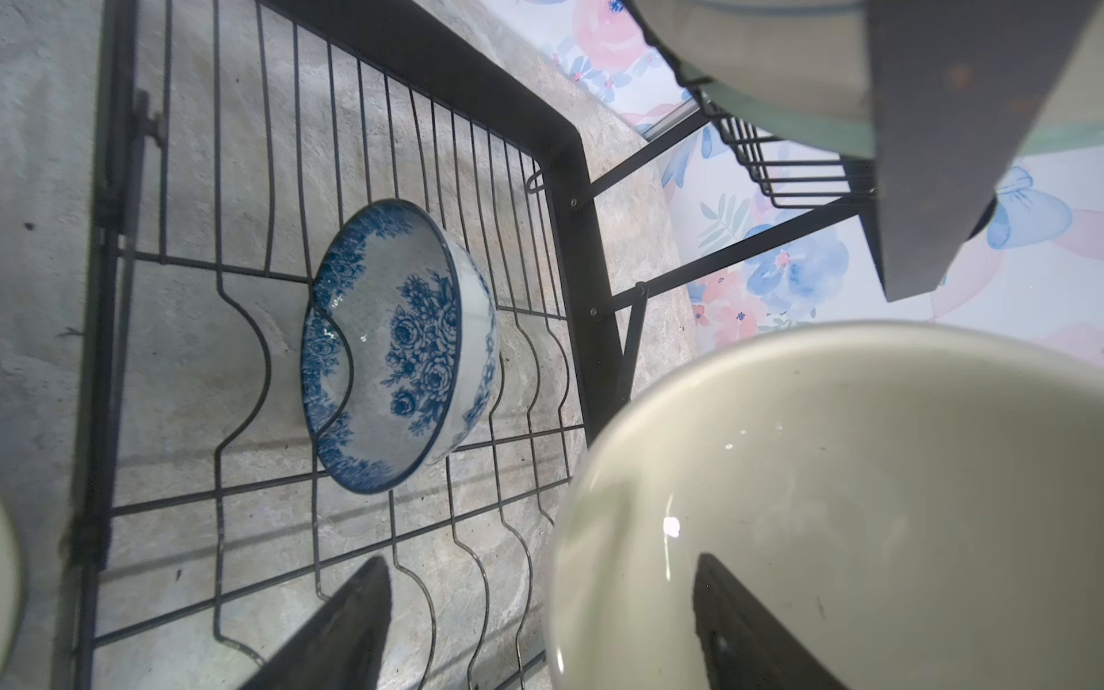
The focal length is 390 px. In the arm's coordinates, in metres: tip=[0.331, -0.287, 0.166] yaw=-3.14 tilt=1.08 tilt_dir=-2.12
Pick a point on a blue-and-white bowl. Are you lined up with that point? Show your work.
Blue-and-white bowl: pixel (400, 347)
Spot straight below the gripper: (539, 578)
Offset right in the image: about 0.011 m (measured in the arm's xy plane; from this camera angle, the point appears left of the landing spot)
Offset up in the image: about 0.097 m
Image right, in the arm's axes = (cos(yaw), sin(yaw)) = (cos(-3.14), sin(-3.14)) = (-1.000, -0.002)
Image up, in the arm's axes = (-sin(yaw), cos(yaw)) = (0.002, -1.000)
Move = offset right * image right + offset up * image up = 0.011 * (-1.000, -0.002) + 0.097 * (0.002, -1.000) = (-0.011, -0.097) m
Target = tip + move = (0.331, -0.287) + (-0.011, -0.097) = (0.320, -0.384) m
Length of the move = sqrt((-0.011)^2 + (-0.097)^2) = 0.098 m
Lined up (within 0.02 m)? 0.098 >= 0.02, so no
